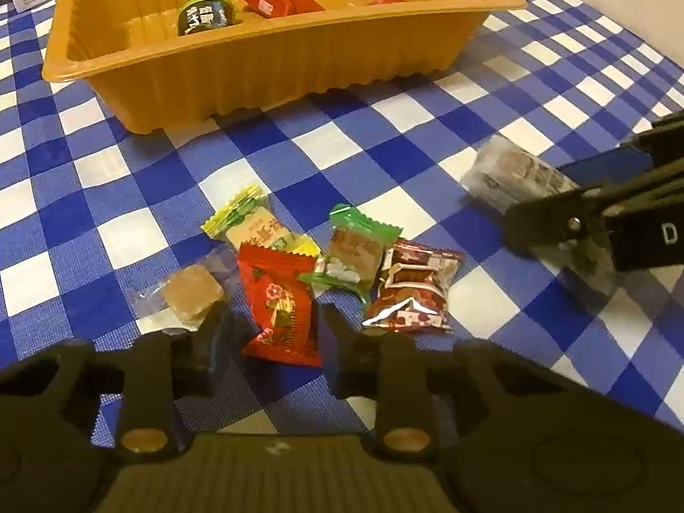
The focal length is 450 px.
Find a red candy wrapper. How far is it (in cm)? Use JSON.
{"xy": [279, 301], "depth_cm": 15.7}
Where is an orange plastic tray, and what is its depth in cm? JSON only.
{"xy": [276, 63], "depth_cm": 22.2}
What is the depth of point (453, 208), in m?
0.201
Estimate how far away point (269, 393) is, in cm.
15.2
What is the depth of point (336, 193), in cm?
20.9
